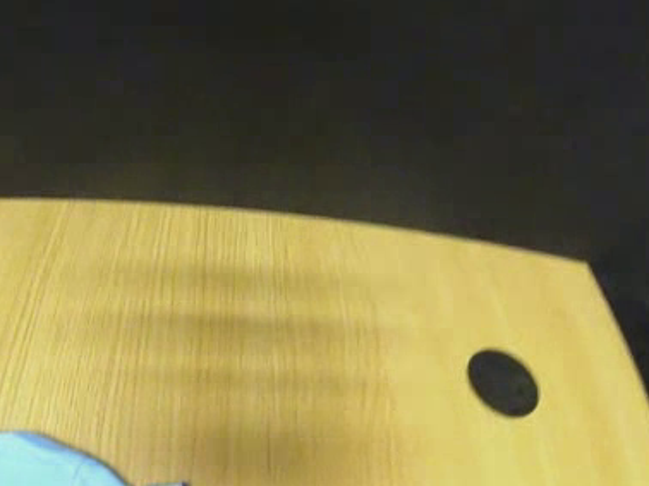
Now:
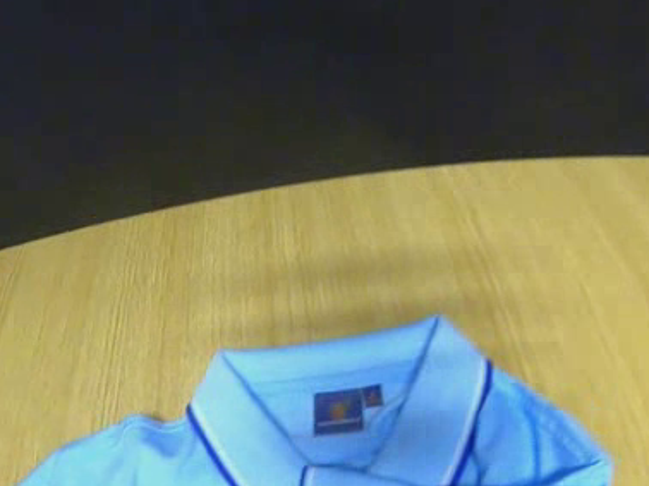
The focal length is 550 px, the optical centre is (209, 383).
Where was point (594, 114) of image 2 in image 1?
[244, 157]
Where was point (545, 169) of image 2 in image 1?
[183, 216]
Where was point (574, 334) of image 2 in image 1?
[73, 400]
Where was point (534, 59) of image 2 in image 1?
[153, 85]
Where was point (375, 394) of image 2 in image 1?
out of view
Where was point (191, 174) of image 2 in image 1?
out of view
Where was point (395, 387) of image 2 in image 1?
out of view
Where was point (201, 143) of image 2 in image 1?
out of view
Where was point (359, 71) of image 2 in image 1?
out of view
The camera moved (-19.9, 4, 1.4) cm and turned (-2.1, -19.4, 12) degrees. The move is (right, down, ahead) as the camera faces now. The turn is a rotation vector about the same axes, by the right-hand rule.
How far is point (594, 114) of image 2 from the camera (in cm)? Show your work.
Match in image 1: (244, 157)
Lens distortion: too large to triangulate
Depth by eye: about 29.4 cm
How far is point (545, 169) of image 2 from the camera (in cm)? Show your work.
Match in image 1: (183, 216)
Lens distortion: too large to triangulate
Depth by eye: about 36.5 cm
